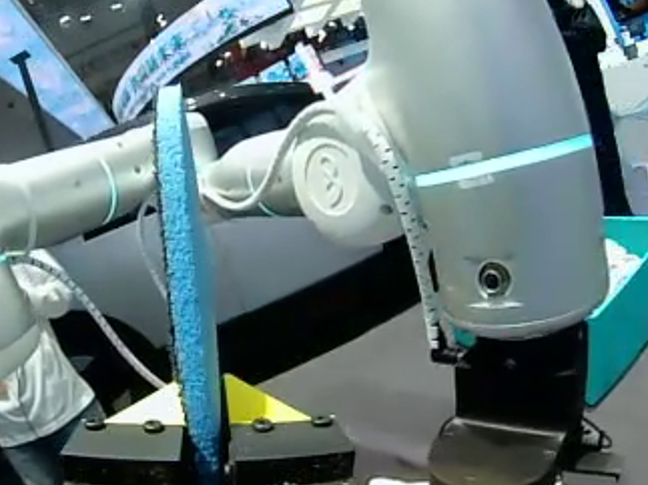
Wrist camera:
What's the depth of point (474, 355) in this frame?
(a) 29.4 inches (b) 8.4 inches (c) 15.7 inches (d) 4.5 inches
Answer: b
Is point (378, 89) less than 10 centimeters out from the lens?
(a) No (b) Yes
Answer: a
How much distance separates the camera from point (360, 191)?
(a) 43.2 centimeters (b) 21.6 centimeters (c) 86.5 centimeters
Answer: b
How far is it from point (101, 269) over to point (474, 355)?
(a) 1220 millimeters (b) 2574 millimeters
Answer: b
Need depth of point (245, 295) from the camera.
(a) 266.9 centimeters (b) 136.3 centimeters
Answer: a
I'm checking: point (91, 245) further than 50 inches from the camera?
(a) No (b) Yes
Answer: b
